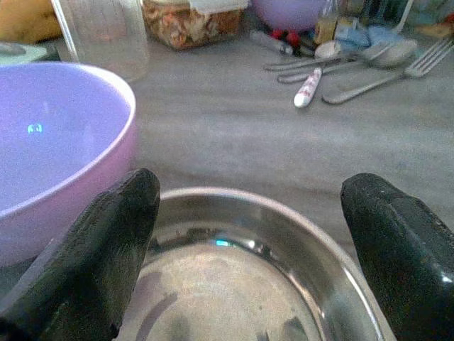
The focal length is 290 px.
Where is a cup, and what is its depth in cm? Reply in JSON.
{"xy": [104, 35], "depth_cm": 27.2}
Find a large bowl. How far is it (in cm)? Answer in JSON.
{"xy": [296, 15], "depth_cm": 38.2}
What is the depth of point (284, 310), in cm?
12.2
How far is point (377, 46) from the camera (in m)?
0.355
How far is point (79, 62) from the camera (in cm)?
28.7
